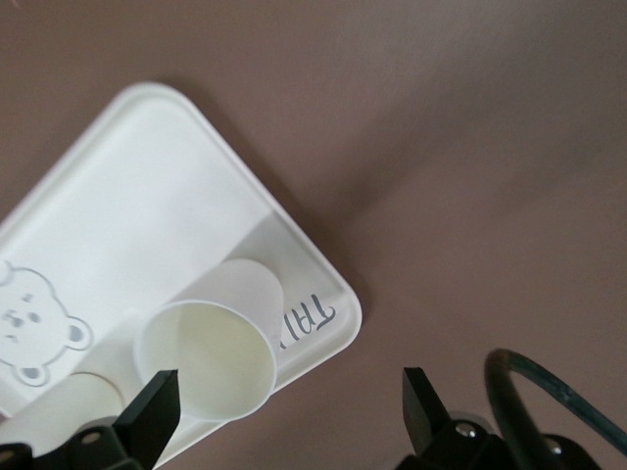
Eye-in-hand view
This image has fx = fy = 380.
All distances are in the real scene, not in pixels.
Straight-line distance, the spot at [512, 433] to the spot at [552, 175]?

It's about 19.1 centimeters.

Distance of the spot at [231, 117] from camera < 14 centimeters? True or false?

false

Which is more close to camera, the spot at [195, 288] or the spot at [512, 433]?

That's the spot at [512, 433].

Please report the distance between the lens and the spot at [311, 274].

Roughly 26.5 centimeters.

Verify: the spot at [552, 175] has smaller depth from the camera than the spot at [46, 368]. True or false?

true

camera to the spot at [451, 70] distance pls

Maybe 22.0 centimeters.

